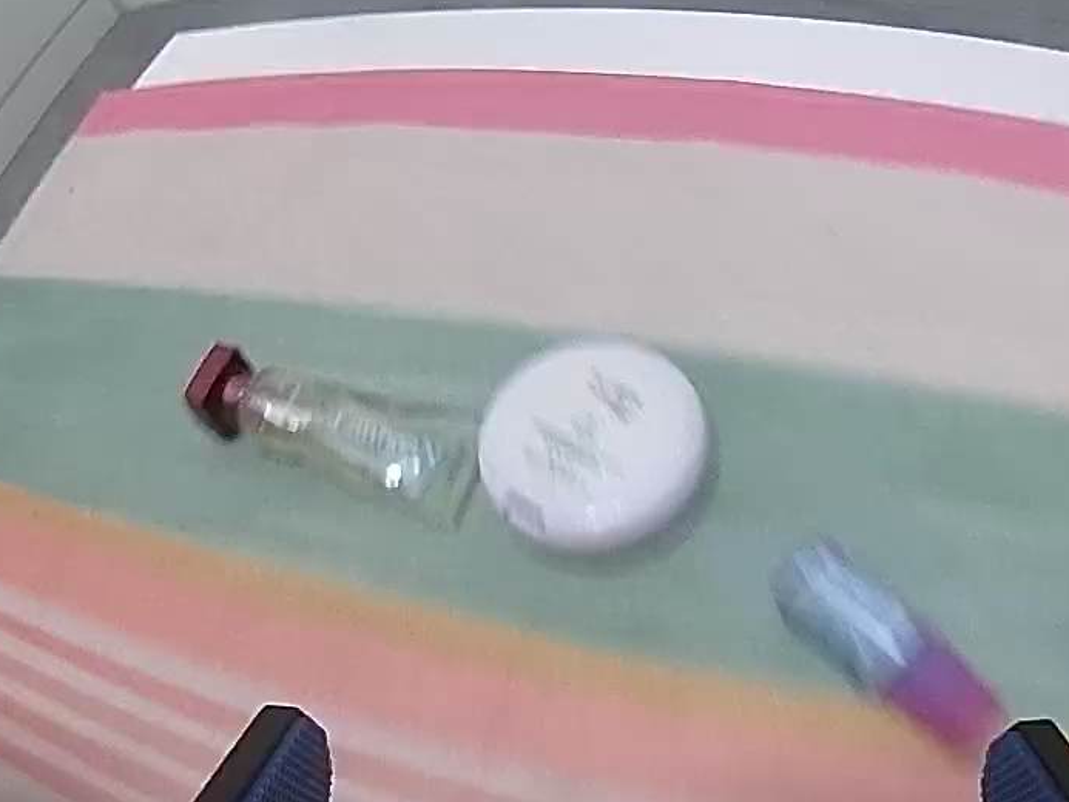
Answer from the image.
### Quick check: how far is the round white compact at pixel (x=597, y=438) from the small bottle at pixel (x=846, y=613)? [mm]
78

### How wide is the round white compact at pixel (x=597, y=438), for grasping purposes? [mm]
61

